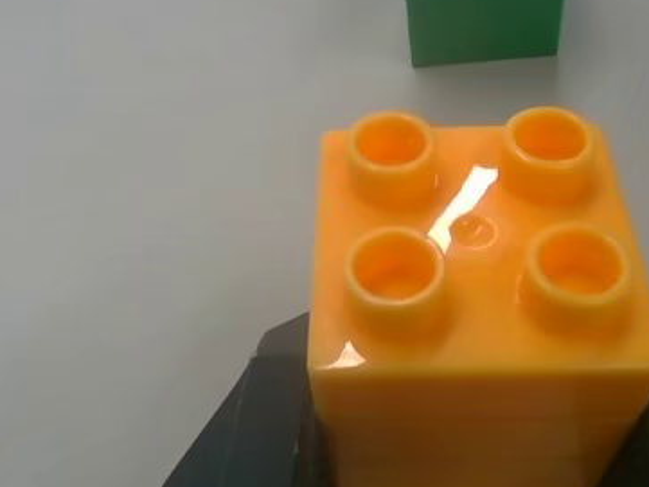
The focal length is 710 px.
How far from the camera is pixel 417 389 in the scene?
65mm

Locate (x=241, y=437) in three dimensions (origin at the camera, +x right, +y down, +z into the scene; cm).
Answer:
(-0.8, 1.8, 6.7)

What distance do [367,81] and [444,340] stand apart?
86 millimetres

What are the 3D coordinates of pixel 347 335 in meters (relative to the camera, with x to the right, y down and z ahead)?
(0.002, 0.009, 0.066)

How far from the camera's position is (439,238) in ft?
0.24

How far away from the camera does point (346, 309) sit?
67 millimetres

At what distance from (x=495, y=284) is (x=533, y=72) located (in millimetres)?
80

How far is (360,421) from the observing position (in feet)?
0.23

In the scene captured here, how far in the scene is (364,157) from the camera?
7.7 cm

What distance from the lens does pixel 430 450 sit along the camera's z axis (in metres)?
0.07

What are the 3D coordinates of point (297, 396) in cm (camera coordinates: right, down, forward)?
(-0.3, 1.5, 7.1)

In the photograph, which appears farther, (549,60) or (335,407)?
(549,60)

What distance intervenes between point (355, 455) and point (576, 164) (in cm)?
3.8

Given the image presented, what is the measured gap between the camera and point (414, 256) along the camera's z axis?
0.223ft

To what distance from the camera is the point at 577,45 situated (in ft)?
0.44

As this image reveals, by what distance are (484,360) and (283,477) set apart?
0.02 m

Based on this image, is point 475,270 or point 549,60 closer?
point 475,270

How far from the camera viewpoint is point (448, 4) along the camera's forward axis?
132mm

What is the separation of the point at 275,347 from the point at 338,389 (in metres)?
0.02
